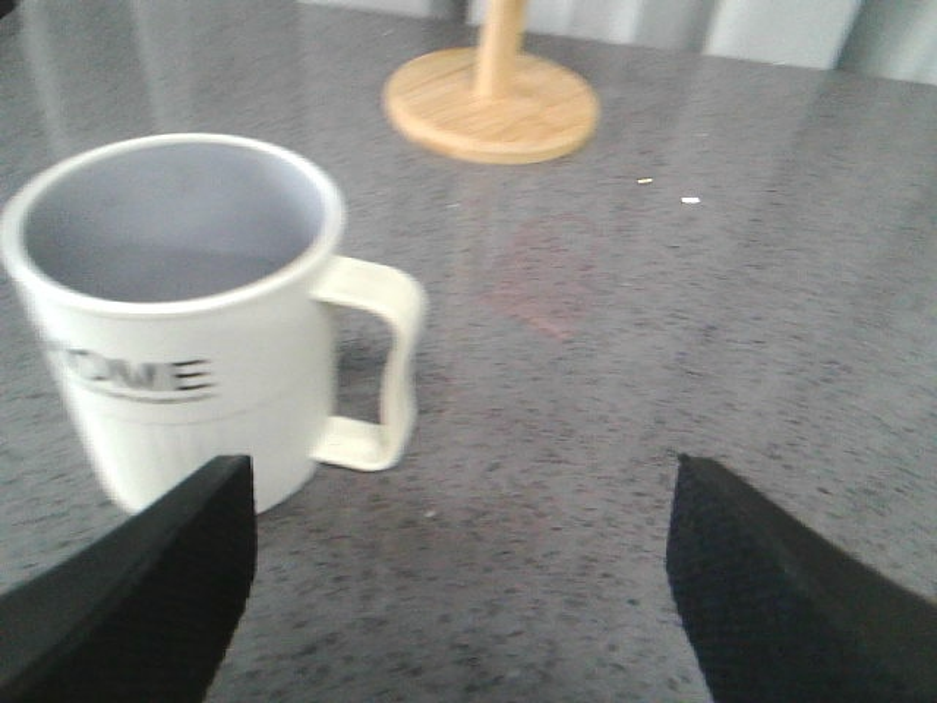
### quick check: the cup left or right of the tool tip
Left

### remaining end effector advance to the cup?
58 mm

